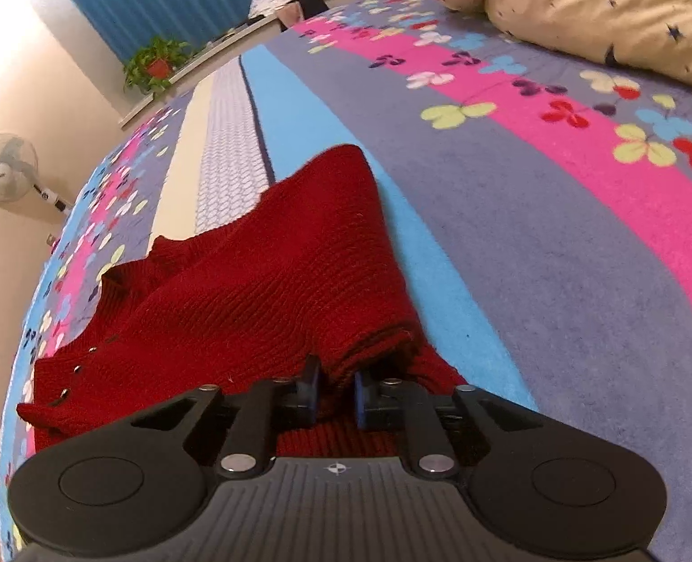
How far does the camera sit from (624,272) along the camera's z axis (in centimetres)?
15.2

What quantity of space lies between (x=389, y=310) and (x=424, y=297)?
73 mm

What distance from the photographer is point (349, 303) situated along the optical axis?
0.460 ft

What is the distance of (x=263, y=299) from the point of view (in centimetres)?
16.5

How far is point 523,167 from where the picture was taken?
229 millimetres

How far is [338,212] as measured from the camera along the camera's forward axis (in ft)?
0.575

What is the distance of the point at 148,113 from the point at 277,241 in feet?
6.070

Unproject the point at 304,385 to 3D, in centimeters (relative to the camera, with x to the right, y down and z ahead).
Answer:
(-1.3, 3.2, 10.0)

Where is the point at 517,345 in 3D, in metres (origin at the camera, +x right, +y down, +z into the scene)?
(0.091, 0.034, 0.160)

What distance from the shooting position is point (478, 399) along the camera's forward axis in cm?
8.1

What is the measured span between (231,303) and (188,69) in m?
1.841

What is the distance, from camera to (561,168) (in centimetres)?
21.5

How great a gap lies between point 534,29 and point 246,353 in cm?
52.5

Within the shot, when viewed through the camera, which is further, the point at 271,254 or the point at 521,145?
the point at 521,145

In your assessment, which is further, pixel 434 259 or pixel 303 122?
pixel 303 122

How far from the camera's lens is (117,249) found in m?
0.455

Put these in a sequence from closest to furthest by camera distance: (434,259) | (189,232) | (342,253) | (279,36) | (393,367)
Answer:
(393,367) → (342,253) → (434,259) → (189,232) → (279,36)

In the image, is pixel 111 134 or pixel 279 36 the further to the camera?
pixel 111 134

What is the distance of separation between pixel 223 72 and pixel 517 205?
115.2 centimetres

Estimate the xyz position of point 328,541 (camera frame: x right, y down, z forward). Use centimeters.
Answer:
(-0.2, 3.8, 3.8)

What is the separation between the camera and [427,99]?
34.3 centimetres

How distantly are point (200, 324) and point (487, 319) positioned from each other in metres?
0.162

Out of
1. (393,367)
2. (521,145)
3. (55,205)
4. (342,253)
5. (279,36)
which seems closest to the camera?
(393,367)
